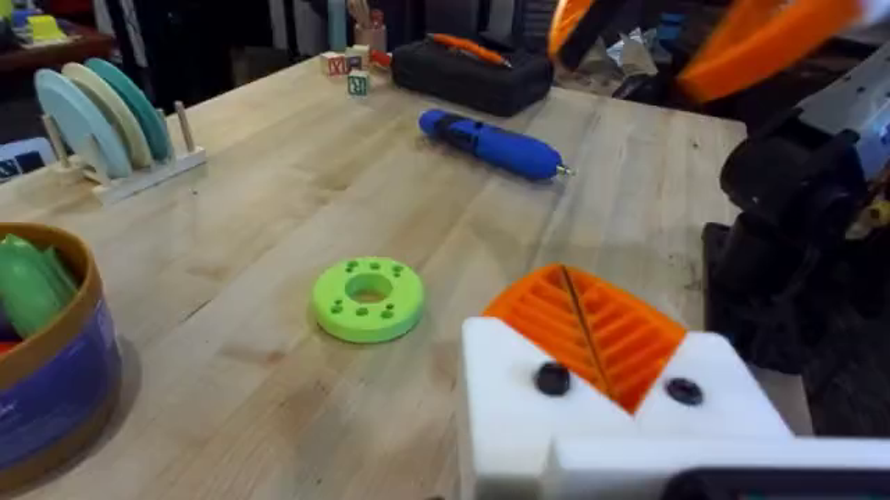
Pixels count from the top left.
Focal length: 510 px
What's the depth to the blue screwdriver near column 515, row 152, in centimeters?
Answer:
Its depth is about 60.6 centimeters.
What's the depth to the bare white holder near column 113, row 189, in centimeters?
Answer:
Its depth is about 51.5 centimeters.
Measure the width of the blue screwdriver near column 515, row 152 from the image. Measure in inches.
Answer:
Close to 1.7 inches.
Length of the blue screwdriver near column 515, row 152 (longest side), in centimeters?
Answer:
Roughly 21.4 centimeters at its longest.
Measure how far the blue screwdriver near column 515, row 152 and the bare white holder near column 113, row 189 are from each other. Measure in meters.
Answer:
Looks like 0.435 meters.
